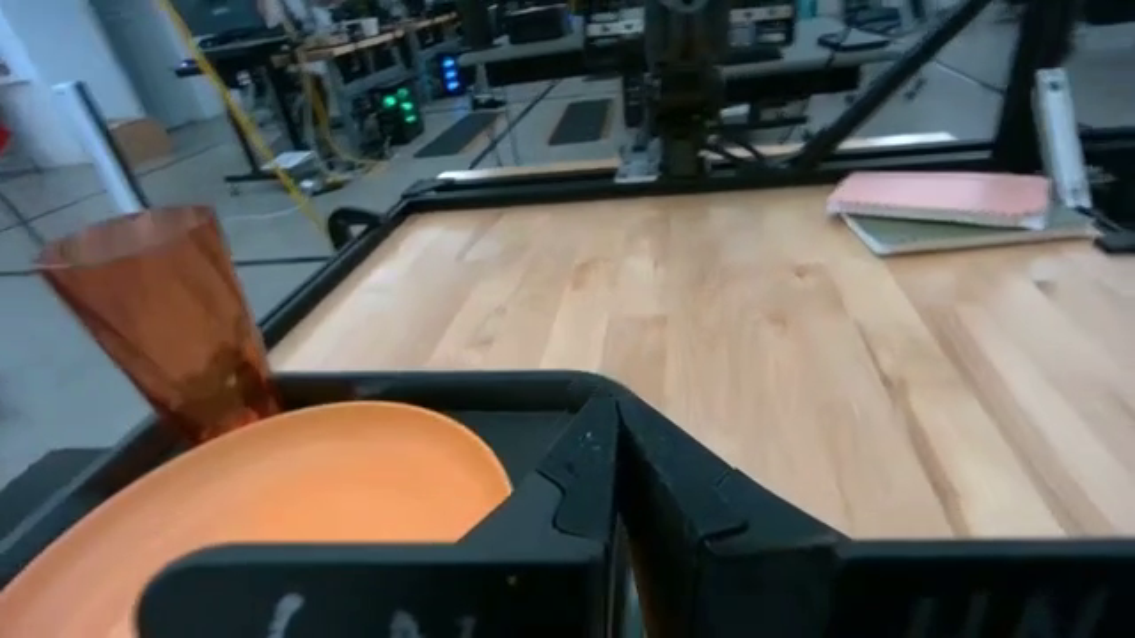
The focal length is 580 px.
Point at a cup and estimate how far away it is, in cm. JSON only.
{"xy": [169, 319], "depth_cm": 32.7}
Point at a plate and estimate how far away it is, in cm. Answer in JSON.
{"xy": [304, 488], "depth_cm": 36.3}
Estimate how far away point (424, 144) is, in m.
5.477
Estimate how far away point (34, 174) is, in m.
5.087
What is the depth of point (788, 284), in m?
0.507
